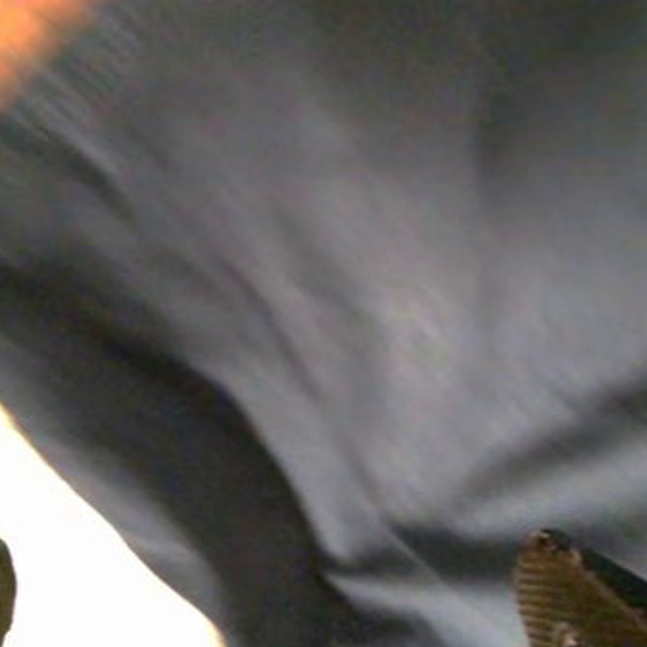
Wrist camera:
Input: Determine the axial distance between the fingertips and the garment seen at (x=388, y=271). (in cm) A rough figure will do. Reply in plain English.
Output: It's 9 centimetres.
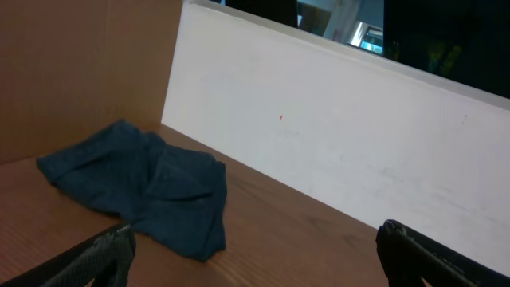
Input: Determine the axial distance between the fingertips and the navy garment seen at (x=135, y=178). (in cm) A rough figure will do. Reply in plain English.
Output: It's 32 centimetres.
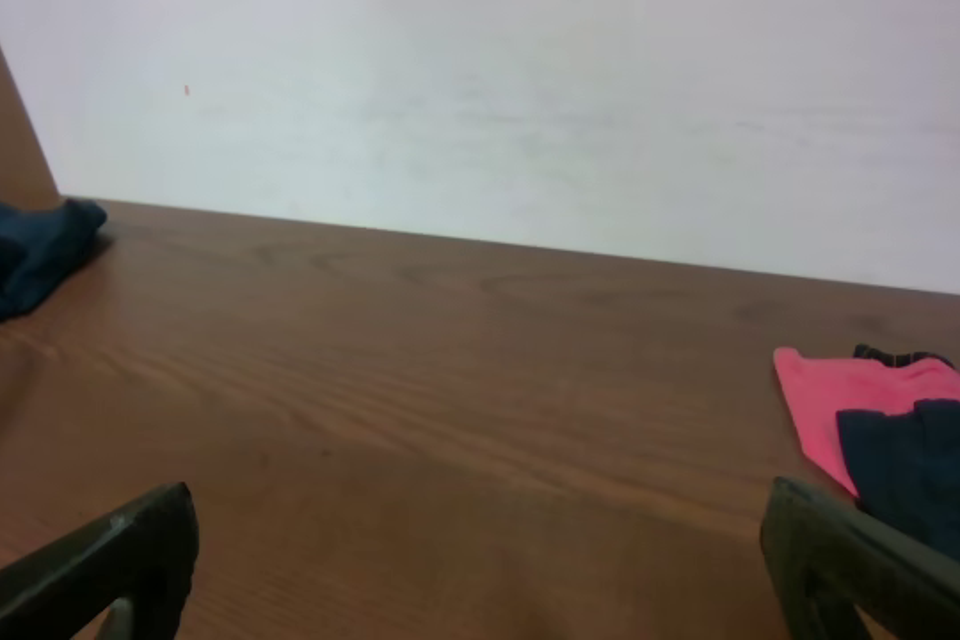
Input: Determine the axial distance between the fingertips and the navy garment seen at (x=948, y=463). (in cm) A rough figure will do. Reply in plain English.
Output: It's 18 centimetres.
